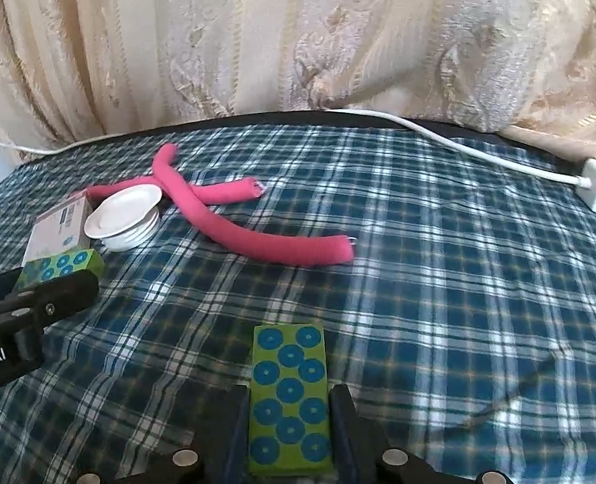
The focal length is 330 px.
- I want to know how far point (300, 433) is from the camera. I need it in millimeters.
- 95 millimeters.
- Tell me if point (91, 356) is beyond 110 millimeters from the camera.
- Yes.
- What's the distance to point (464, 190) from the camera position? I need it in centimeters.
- 24.3 centimeters.
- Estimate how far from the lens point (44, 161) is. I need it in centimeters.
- 46.3 centimeters.
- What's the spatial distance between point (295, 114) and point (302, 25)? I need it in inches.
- 4.5 inches.
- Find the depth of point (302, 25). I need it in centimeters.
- 30.7 centimeters.
